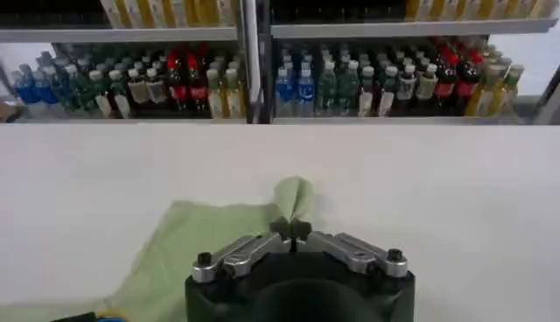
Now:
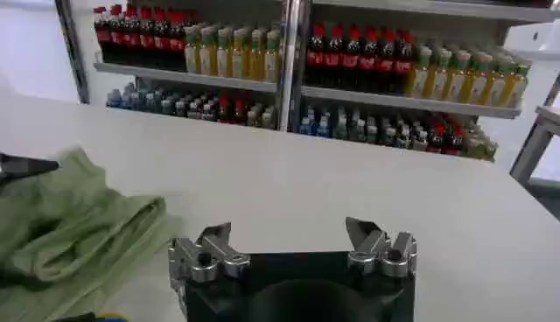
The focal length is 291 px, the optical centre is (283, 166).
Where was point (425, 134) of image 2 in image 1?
[434, 68]
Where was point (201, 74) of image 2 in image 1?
[133, 28]
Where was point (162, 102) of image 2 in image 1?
[90, 75]
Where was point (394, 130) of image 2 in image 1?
[395, 69]
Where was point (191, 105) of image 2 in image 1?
[130, 73]
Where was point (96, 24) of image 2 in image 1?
out of view
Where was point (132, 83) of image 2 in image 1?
[48, 52]
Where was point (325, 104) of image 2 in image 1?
[303, 43]
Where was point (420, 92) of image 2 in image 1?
[427, 11]
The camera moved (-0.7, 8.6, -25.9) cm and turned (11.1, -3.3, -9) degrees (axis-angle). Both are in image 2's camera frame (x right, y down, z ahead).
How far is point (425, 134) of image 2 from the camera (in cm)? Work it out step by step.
Match in image 1: (434, 68)
Lens distortion: small
With the camera's turn undone = (434, 68) rotated by (-11.1, 3.3, 9) degrees = (459, 151)
Shift in x = 459 - 425 = 34 px
Pixels from centre = 459 - 283 = 176 px
Depth = (focal length * move right - pixels from centre * move ahead) / shift = (291 * (-0.7) - 176 * (-25.9)) / 34 = (-203.7 - (-4558.4)) / 34 = 4354.7 / 34 = 128.1 cm
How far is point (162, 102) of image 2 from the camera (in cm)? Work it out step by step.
Match in image 1: (90, 75)
Lens distortion: small
With the camera's turn undone = (90, 75) rotated by (-11.1, 3.3, 9) degrees = (132, 111)
Shift in x = 132 - 162 = -30 px
Pixels from centre = 132 - 283 = -151 px
Depth = (focal length * move right - pixels from centre * move ahead) / shift = (291 * (-0.7) - (-151) * (-25.9)) / (-30) = (-203.7 - 3910.9) / (-30) = -4114.6 / (-30) = 137.2 cm
